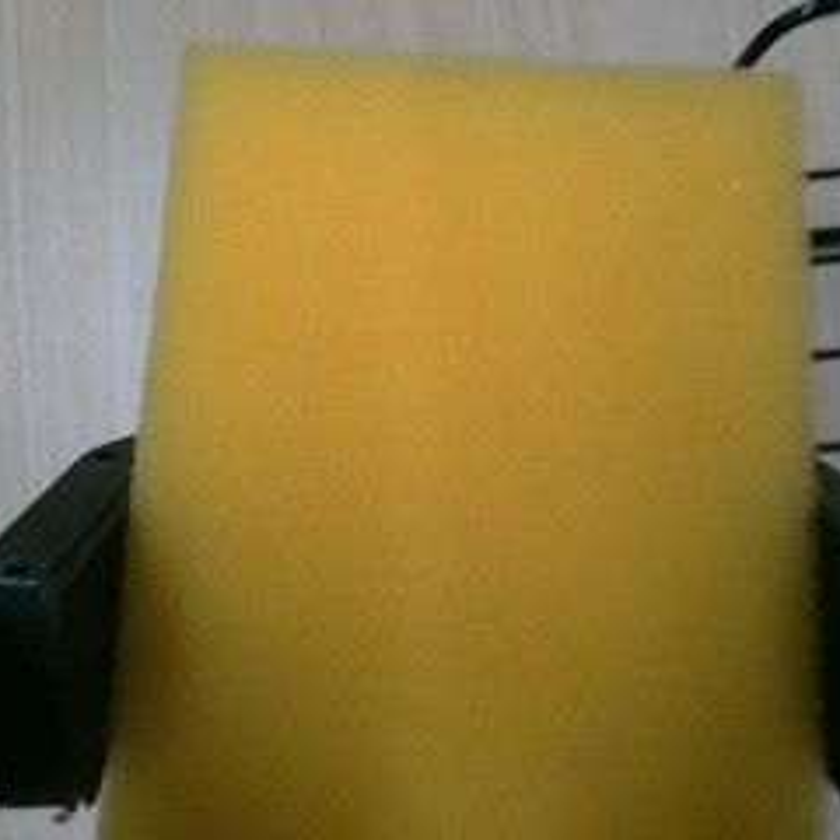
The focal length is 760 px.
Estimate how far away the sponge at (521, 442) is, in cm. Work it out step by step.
Actual size ≈ 6.2 cm
Endpoints: (138, 442), (810, 442)
Size in pixels = 810 − 138 = 672 px
Distance from the camera = focal length × actual size ÷ size in pixels = 760 × 6.2 ÷ 672 = 7.0 cm
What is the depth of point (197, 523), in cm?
6.6
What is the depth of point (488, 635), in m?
0.066
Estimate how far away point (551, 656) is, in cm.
6.5
